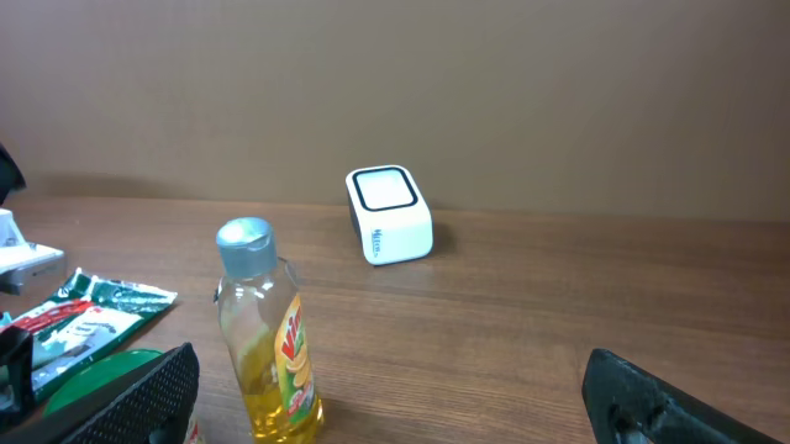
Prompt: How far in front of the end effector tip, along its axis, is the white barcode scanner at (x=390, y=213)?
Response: The white barcode scanner at (x=390, y=213): 371 millimeters.

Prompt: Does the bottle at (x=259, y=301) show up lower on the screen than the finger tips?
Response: No.

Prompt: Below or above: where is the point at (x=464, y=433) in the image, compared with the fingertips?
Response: The point at (x=464, y=433) appears below the fingertips in the image.

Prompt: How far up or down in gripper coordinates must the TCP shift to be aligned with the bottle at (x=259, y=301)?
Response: Move 65 millimeters down.

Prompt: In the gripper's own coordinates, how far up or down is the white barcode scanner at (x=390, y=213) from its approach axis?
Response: Move 121 millimeters down.

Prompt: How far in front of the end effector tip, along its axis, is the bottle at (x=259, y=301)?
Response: The bottle at (x=259, y=301): 115 millimeters.

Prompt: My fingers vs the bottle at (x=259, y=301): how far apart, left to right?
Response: Just about 75 millimeters left.

